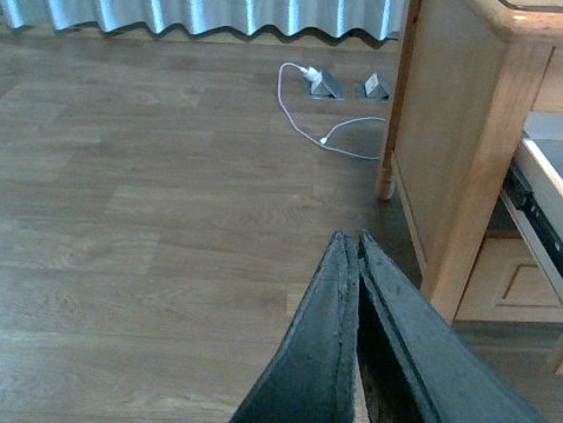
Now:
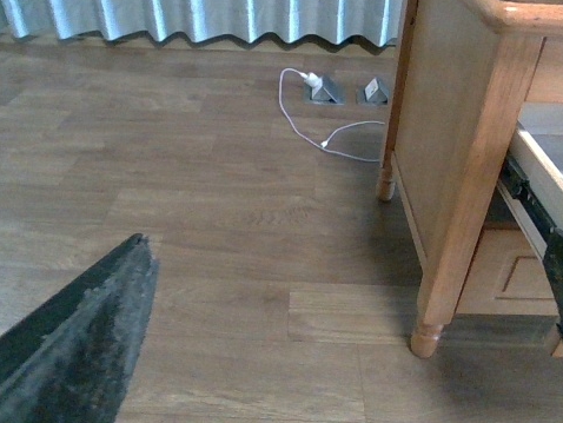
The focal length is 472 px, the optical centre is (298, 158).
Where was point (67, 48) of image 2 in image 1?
[64, 39]
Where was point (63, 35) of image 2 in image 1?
[59, 26]
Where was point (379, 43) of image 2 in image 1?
[380, 36]
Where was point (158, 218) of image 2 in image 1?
[155, 216]
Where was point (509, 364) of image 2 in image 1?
[508, 369]
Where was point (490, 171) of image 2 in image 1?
[493, 180]
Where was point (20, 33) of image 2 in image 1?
[16, 23]
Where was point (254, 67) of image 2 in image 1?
[253, 61]
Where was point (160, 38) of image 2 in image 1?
[158, 29]
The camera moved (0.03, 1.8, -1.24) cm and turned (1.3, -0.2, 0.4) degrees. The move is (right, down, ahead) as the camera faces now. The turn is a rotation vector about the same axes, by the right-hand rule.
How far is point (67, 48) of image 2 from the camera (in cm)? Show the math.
Same point in image 1: (64, 39)
Lens distortion: small
With the camera's turn undone = (64, 39) rotated by (-1.3, 0.2, -0.4) degrees = (67, 52)
Shift in y = 52 − 48 = 4 px, too small to triangulate
Estimated depth ≈ 171.2 cm
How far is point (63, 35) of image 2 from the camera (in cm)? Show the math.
Same point in image 1: (59, 26)
Lens distortion: small
With the camera's turn undone = (59, 26) rotated by (-1.3, 0.2, -0.4) degrees = (62, 39)
Shift in y = 39 − 35 = 4 px, too small to triangulate
Estimated depth ≈ 167.9 cm
